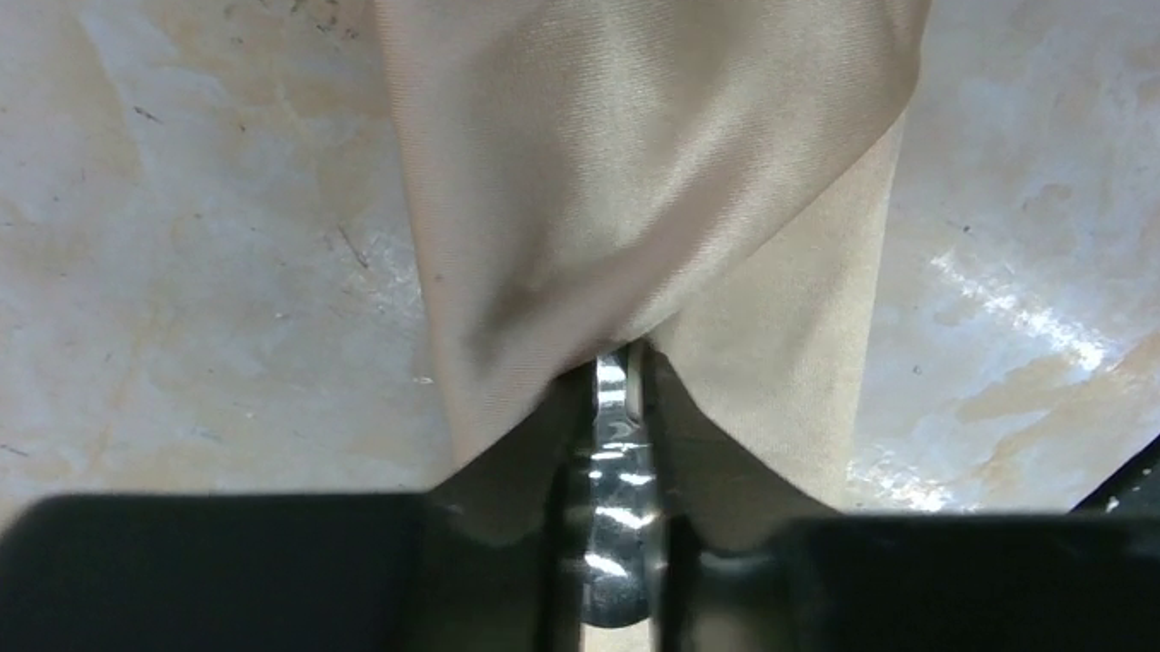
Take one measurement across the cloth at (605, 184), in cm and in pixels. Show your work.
Actual size ≈ 8.9 cm
Opposite edges: (406, 184), (888, 184)
Apparent size = 888 - 406 = 482 px
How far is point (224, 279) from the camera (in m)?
0.141
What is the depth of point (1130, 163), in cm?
14.3
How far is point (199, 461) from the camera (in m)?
0.162
